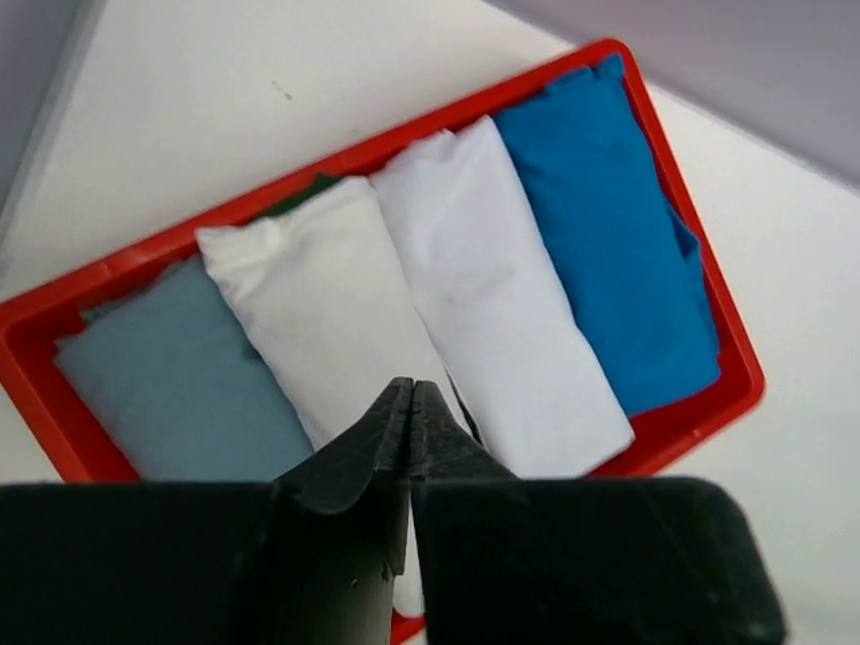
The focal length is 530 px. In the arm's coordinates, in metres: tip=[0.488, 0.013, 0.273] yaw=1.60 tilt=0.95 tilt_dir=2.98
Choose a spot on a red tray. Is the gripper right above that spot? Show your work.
Red tray: at (36, 316)
Where the gripper would land: (413, 387)
Error right in the image ~ -0.169 m
Error up in the image ~ 0.028 m
Image right, in the arm's axes = (cos(yaw), sin(yaw)) = (cos(1.60), sin(1.60)) = (-0.029, 1.000)
Image up, in the arm's axes = (-sin(yaw), cos(yaw)) = (-1.000, -0.029)
Move = error right * image right + error up * image up = -0.169 * (-0.029, 1.000) + 0.028 * (-1.000, -0.029) = (-0.023, -0.170) m
Goal = tip + move = (0.488, 0.013) + (-0.023, -0.170) = (0.465, -0.157) m
Distance to move = sqrt((-0.023)**2 + (-0.170)**2) = 0.172 m
Lined up (within 0.02 m)? 0.172 >= 0.02, so no
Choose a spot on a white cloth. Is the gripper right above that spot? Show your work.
White cloth: at (491, 301)
Where the gripper would land: (413, 387)
Error right in the image ~ 0.085 m
Error up in the image ~ 0.040 m
Image right, in the arm's axes = (cos(yaw), sin(yaw)) = (cos(1.60), sin(1.60)) = (-0.029, 1.000)
Image up, in the arm's axes = (-sin(yaw), cos(yaw)) = (-1.000, -0.029)
Move = error right * image right + error up * image up = 0.085 * (-0.029, 1.000) + 0.040 * (-1.000, -0.029) = (-0.042, 0.084) m
Goal = tip + move = (0.488, 0.013) + (-0.042, 0.084) = (0.446, 0.097) m
Distance to move = sqrt((-0.042)**2 + 0.084**2) = 0.094 m
Lined up (within 0.02 m)? 0.094 >= 0.02, so no
